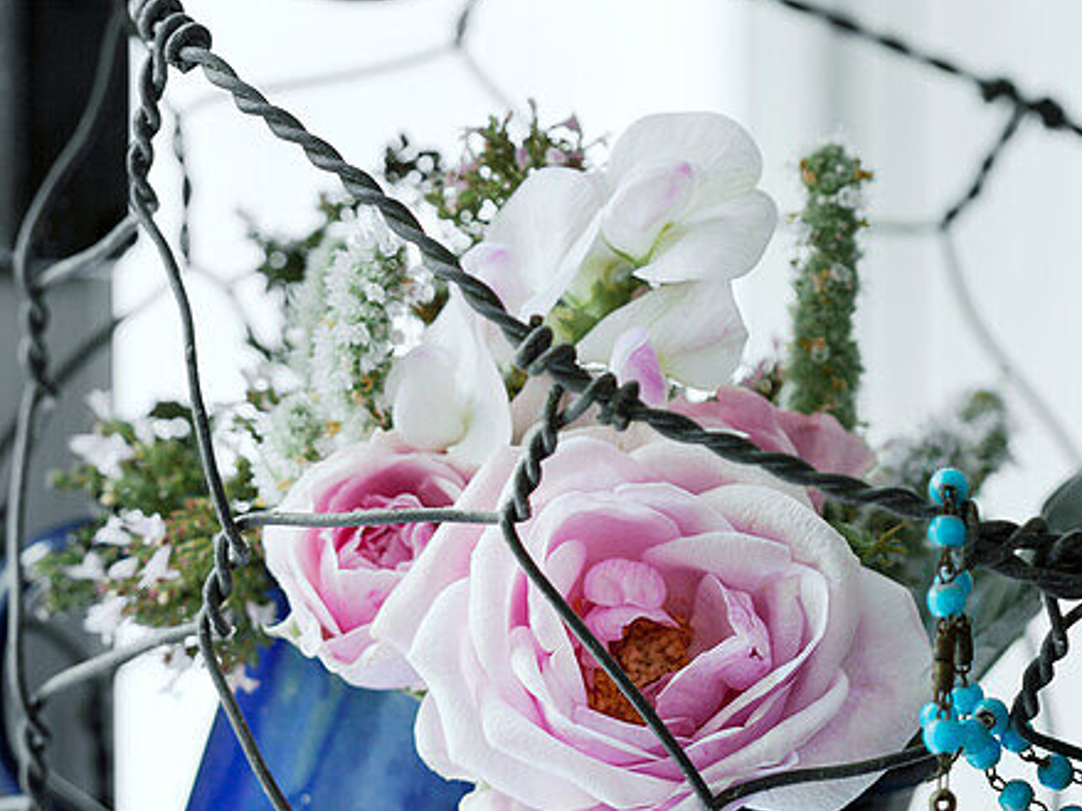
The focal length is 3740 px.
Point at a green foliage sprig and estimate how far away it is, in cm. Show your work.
Location: (826, 287)
Edges: (821, 412), (834, 141)
Size in the image = √((834 - 821)² + (412 - 141)²) = 271 px
Physical size ≈ 4.4 cm
Depth = focal length × physical size / size in the image = 3740 × 4.4 / 271 = 60.7 cm
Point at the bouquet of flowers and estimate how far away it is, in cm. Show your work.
Location: (600, 521)
Edges: (102, 415), (925, 560)
Size in the image = √((925 - 102)² + (560 - 415)²) = 836 px
Physical size ≈ 12.2 cm
Depth = focal length × physical size / size in the image = 3740 × 12.2 / 836 = 54.6 cm
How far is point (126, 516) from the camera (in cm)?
60.5
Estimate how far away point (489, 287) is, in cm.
54.6
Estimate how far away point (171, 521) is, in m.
0.602
